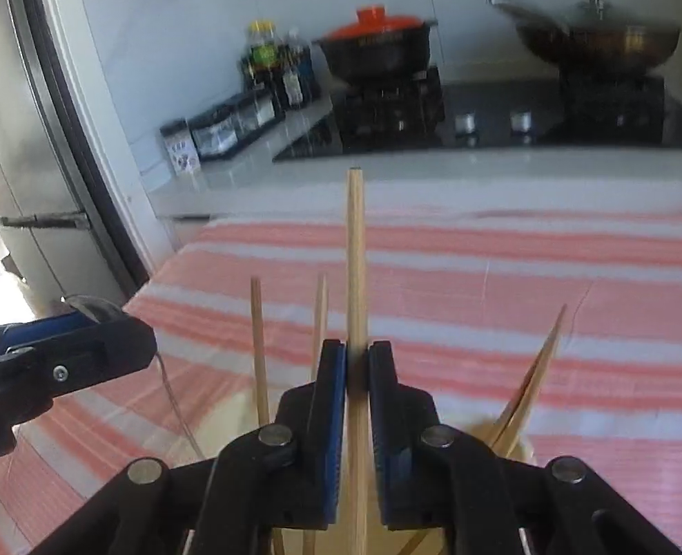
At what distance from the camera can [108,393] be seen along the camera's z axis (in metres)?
0.415

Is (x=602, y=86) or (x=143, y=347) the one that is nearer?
(x=143, y=347)

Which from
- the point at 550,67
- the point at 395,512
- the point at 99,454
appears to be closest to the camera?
the point at 395,512

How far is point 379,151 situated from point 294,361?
0.381m

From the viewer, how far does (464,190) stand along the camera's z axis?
20.37 inches

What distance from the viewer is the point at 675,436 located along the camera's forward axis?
22.5 centimetres

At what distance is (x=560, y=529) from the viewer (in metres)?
0.058

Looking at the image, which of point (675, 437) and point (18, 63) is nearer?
point (675, 437)

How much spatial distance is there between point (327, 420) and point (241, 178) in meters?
0.665

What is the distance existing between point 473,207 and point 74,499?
0.566m

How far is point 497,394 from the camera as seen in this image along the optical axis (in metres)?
0.317

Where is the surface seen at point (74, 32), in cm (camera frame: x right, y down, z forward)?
(-47.1, -41.1, 53.7)

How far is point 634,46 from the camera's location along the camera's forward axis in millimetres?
455

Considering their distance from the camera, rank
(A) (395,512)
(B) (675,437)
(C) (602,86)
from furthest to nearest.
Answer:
(C) (602,86) > (B) (675,437) > (A) (395,512)

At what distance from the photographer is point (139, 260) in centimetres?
79.7

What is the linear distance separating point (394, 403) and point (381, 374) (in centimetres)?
1.4

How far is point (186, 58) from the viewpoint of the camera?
80.6cm

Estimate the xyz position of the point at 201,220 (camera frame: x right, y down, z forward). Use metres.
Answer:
(-0.261, -0.102, 0.759)

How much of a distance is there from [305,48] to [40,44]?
0.683m

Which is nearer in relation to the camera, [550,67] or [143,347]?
[143,347]

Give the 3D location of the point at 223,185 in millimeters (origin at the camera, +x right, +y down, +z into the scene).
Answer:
(-202, -154, 692)

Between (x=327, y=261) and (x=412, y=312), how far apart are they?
0.494 ft

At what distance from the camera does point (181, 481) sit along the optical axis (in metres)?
0.075
